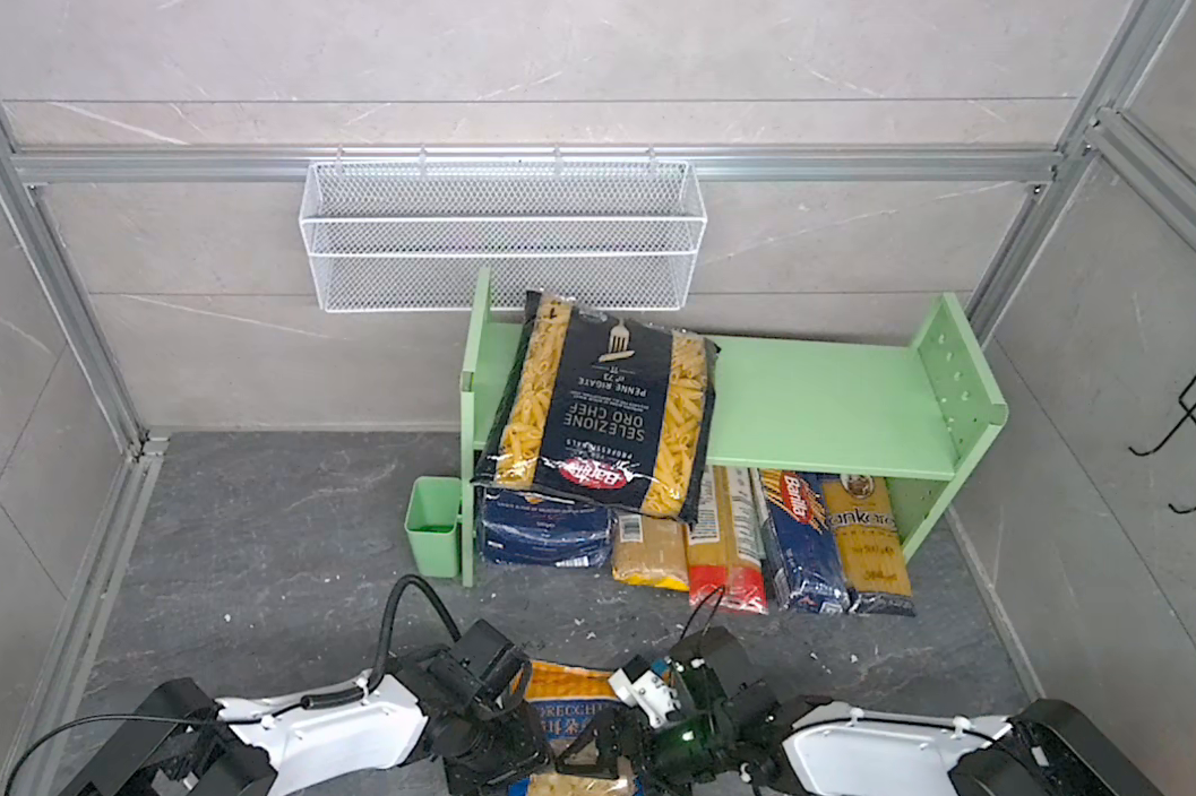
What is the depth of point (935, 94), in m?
0.89
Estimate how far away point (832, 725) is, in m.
0.64
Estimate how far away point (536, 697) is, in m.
0.92
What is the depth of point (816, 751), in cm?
63.7
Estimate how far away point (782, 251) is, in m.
1.03
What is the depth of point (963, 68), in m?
0.87
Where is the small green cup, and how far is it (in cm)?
(432, 512), 108.9 cm
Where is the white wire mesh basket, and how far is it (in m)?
(394, 252), 0.897 m
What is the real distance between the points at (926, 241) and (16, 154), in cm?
108.2
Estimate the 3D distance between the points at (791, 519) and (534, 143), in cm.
50.6
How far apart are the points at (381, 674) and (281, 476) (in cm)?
59.2
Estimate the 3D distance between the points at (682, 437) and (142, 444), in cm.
84.3
